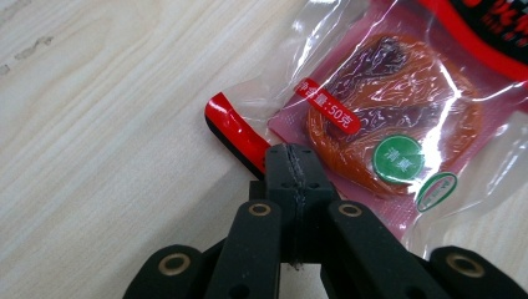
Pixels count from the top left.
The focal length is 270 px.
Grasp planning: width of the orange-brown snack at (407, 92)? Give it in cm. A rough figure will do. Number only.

6

